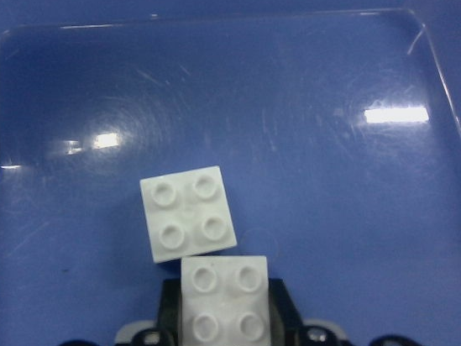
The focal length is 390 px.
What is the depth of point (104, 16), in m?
0.189
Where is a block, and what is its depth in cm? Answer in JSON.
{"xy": [185, 204], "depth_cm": 15.0}
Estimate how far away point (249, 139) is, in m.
0.180
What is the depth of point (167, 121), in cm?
17.9
